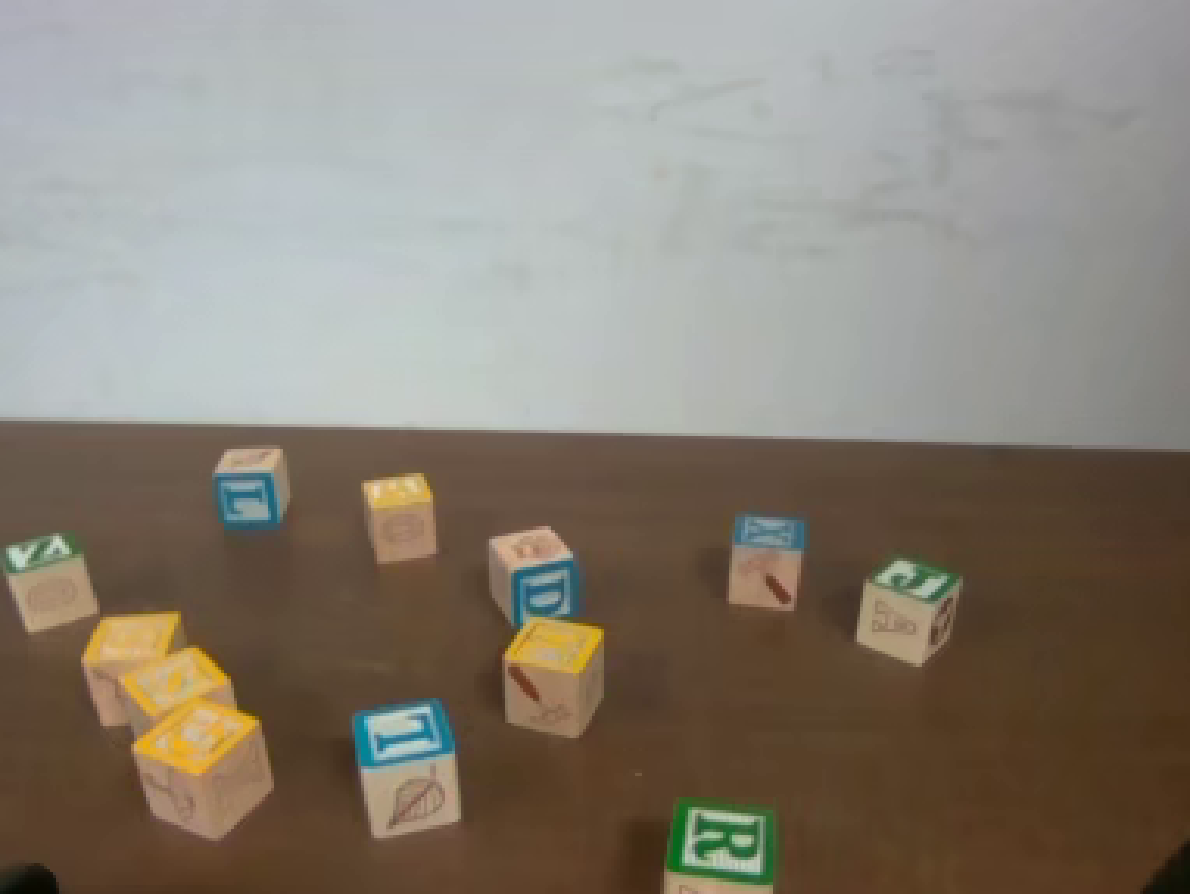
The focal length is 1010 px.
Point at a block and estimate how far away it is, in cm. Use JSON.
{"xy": [721, 858], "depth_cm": 28.4}
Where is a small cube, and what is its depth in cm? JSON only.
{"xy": [908, 608], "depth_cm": 40.6}
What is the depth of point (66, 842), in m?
0.333
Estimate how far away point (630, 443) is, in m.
0.611
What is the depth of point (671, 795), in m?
0.351
